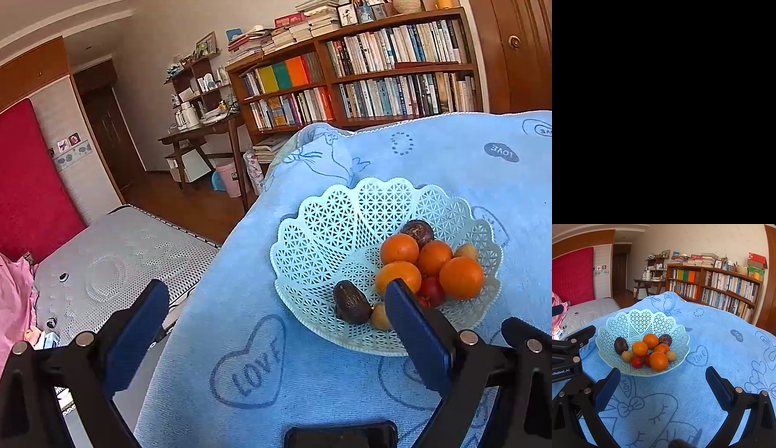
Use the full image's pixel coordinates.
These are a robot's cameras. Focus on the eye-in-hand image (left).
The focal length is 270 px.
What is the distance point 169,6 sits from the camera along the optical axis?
6.581ft

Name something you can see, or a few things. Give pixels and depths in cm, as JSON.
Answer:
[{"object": "grey mattress", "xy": [124, 265], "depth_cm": 117.3}, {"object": "pale green lattice basket", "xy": [320, 222], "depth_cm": 29.6}, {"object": "light blue towel", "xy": [234, 314], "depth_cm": 21.3}]

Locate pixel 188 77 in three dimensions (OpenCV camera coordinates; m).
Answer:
(-0.901, -1.481, 2.339)

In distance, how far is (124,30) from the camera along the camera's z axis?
2.825 metres

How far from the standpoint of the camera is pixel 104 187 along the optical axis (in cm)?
295.5

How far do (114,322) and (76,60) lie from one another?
16.578ft

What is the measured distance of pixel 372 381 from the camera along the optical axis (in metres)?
0.174

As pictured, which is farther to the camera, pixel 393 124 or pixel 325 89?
pixel 325 89

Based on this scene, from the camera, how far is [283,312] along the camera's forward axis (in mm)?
210

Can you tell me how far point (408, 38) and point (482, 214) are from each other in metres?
1.165

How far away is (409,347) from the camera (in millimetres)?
86

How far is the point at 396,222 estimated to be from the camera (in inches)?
11.55

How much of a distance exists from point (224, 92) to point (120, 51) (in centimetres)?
288.8

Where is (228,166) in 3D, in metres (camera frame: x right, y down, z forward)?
(-0.441, -0.533, 2.432)

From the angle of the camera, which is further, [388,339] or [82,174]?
[82,174]

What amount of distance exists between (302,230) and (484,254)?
0.190 m

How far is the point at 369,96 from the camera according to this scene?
128.9cm

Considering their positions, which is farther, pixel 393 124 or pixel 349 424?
pixel 393 124
